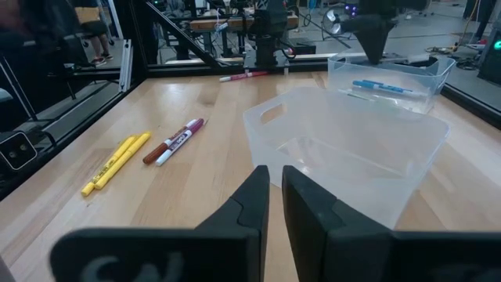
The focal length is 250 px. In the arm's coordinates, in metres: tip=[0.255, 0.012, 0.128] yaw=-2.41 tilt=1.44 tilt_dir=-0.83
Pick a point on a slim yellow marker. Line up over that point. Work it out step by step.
Slim yellow marker: pixel (126, 143)
Where the gripper would land: below the picture
Offset right in the picture ≈ -0.214 m
Offset up in the picture ≈ 0.263 m
Picture right, in the arm's axes = (cos(yaw), sin(yaw)) = (cos(-2.41), sin(-2.41)) = (-0.744, -0.668)
Picture up, in the arm's axes = (-sin(yaw), cos(yaw)) = (0.668, -0.744)
Move = offset right × picture right + offset up × picture up = -0.214 × (-0.744, -0.668) + 0.263 × (0.668, -0.744) = (0.335, -0.053) m
Goal = tip + move = (0.255, 0.012) + (0.335, -0.053) = (0.590, -0.041) m
Length of the move = √(0.335² + (-0.053)²) = 0.339 m
Lined up before moving (within 0.02 m)? 0.339 ≥ 0.02, so no
